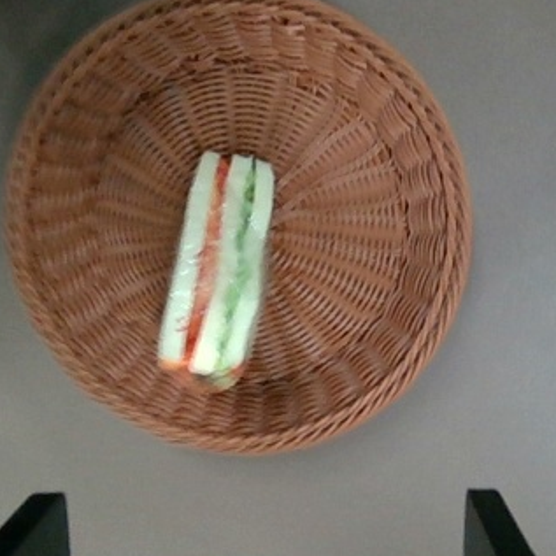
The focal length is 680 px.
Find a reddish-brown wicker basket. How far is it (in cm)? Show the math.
Location: (269, 74)
Edge pixels: (7, 220), (470, 220)
Span in the image = 470 - 7 = 463 px
True span: about 29.0 cm
Depth = focal length * true span / span in the image = 680 * 29.0 / 463 = 42.6 cm
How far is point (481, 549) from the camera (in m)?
0.131
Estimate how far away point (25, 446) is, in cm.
51.9
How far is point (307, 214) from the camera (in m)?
0.460
